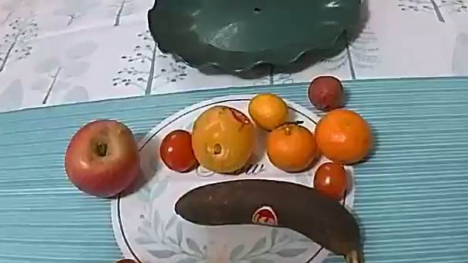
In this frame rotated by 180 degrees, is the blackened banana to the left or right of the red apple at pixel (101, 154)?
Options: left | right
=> left
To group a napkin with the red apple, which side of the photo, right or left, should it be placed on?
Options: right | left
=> left
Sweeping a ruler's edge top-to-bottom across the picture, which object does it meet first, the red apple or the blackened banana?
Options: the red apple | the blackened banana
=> the red apple
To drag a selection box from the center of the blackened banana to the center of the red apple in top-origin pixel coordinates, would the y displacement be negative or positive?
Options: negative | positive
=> negative
